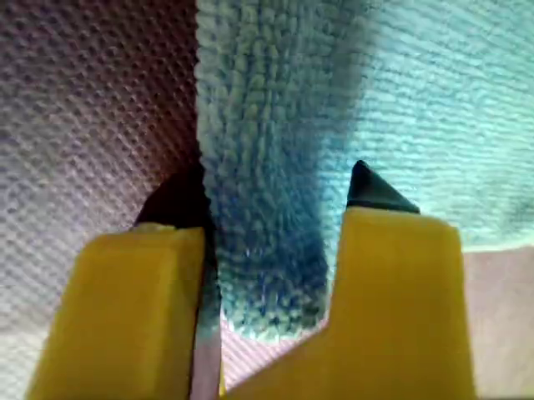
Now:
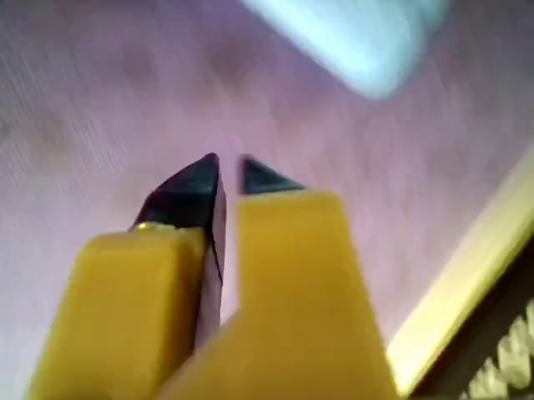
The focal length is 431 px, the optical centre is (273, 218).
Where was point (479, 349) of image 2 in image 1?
out of view
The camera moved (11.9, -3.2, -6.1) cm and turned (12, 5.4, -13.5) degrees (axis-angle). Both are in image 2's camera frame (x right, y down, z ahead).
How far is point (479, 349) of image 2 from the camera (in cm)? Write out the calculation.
In image 1: out of view, so can't triangulate
Depth by eye ≈ 40.4 cm
